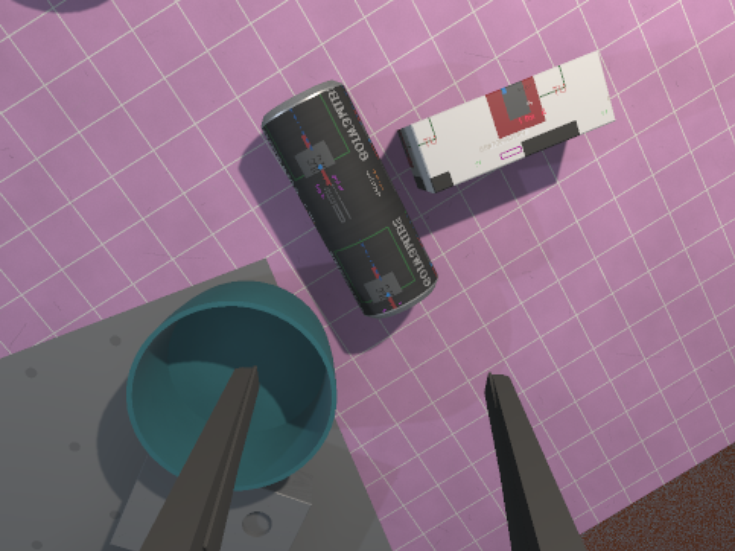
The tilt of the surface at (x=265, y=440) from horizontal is 86 deg.
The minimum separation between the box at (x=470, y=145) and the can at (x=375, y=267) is 1.6 centimeters.
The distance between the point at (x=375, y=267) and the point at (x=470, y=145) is 8.5 centimeters.
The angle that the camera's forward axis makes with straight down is 13 deg.
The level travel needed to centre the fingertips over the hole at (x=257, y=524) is 19.9 centimeters.
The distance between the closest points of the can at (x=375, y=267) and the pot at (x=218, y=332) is 2.8 centimeters.
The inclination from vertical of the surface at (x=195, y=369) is 90 deg.
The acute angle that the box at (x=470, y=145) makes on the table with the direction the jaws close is 23 deg.
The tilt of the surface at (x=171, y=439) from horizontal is 89 deg.
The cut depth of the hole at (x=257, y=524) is 0.5 centimeters.
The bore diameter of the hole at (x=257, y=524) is 1.9 centimeters.
